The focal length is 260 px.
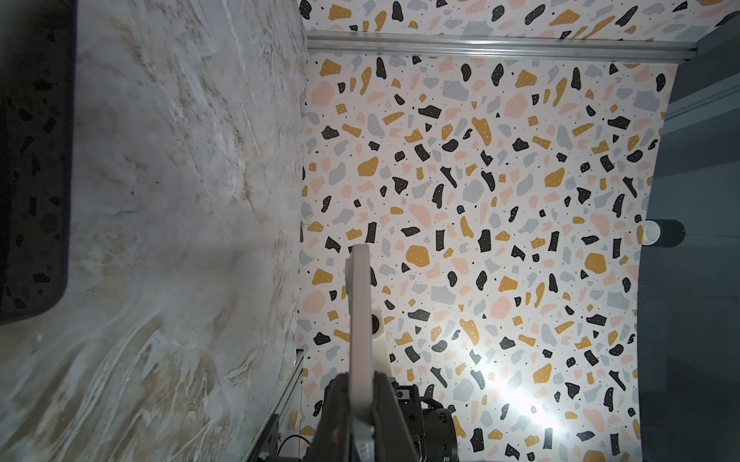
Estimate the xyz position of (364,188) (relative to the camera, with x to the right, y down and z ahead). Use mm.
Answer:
(-1, -130, 667)

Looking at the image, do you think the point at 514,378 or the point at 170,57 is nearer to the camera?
the point at 170,57

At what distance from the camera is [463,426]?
701 mm

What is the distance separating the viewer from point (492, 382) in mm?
704

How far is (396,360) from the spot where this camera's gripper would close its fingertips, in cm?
64.5

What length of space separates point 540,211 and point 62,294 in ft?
2.765

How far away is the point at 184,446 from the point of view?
0.735 feet

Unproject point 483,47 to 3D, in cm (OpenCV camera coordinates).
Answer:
(29.1, -44.6, 63.4)

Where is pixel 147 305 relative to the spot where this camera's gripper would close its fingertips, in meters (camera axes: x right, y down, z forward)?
(-0.150, -0.010, 0.086)

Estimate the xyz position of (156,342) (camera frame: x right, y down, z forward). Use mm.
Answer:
(-152, 68, 189)

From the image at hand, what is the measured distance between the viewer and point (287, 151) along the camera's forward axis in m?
0.479

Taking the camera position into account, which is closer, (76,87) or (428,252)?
(76,87)

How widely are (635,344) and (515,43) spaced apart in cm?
82.0

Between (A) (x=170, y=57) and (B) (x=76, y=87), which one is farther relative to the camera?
(A) (x=170, y=57)

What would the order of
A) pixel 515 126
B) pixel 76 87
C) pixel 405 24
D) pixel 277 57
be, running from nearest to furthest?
pixel 76 87, pixel 277 57, pixel 405 24, pixel 515 126

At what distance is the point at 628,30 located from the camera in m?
0.588

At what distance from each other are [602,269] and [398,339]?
23.36 inches

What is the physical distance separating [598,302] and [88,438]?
3.238 ft

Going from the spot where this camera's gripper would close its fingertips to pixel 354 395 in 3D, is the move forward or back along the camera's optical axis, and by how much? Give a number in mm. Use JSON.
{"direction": "back", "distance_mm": 17}

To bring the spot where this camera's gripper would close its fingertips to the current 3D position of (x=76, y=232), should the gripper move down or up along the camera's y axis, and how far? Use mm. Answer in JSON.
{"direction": "up", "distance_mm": 56}

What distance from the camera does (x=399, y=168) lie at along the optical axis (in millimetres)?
667

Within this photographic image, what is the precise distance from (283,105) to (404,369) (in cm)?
63.5

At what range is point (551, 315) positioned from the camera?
0.712 meters

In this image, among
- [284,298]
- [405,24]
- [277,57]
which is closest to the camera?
[277,57]

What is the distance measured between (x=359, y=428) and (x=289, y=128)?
0.494 metres

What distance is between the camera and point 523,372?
709mm

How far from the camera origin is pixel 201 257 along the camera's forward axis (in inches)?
9.38
